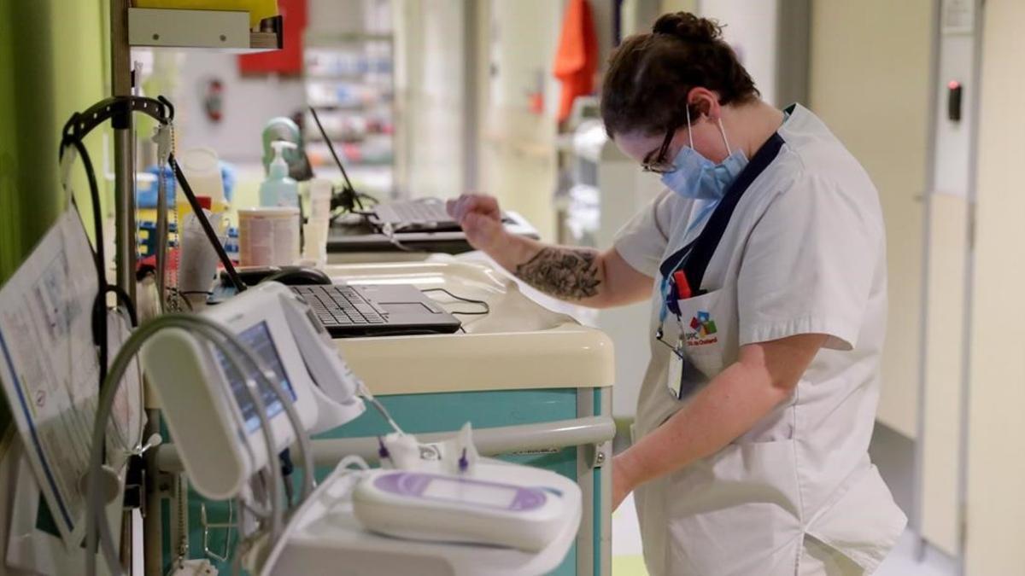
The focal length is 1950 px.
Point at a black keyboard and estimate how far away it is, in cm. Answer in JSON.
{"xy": [339, 305], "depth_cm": 258.2}
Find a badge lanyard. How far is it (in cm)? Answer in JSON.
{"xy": [673, 287], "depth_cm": 268.6}
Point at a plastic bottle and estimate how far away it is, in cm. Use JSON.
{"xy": [198, 256], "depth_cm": 268.8}
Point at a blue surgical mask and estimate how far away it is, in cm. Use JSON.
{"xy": [703, 170], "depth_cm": 267.4}
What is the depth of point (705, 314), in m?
2.636
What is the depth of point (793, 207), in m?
2.555
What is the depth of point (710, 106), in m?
2.658
